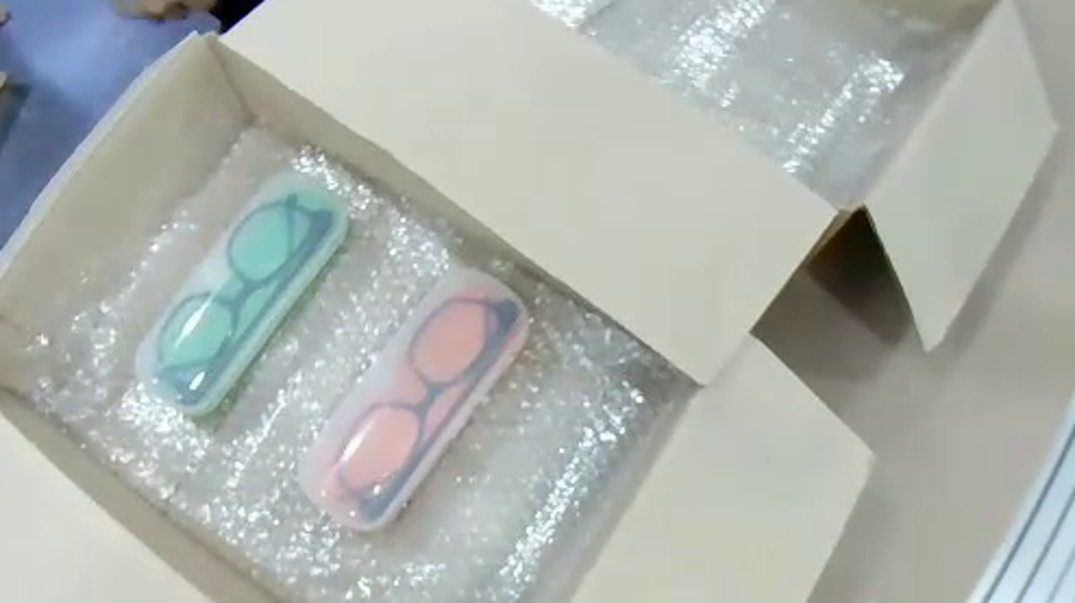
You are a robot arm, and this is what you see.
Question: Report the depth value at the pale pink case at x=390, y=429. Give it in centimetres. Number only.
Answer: 43.4

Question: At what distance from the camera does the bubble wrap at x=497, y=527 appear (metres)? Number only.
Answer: 0.446

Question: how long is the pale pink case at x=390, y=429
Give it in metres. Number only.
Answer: 0.168

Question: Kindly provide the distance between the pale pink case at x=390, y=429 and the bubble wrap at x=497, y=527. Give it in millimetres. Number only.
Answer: 82

